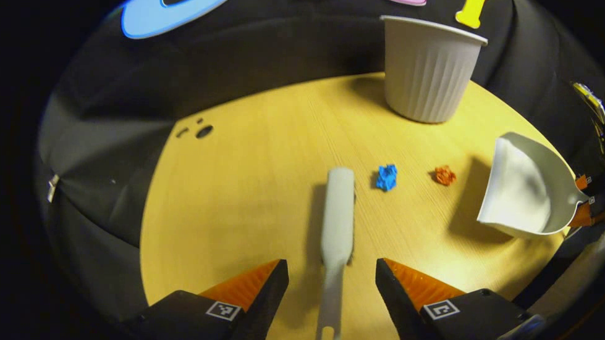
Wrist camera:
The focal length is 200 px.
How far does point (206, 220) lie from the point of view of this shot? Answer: approx. 268 millimetres
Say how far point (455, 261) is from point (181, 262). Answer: approx. 384 millimetres
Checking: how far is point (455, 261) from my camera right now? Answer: approx. 168 millimetres
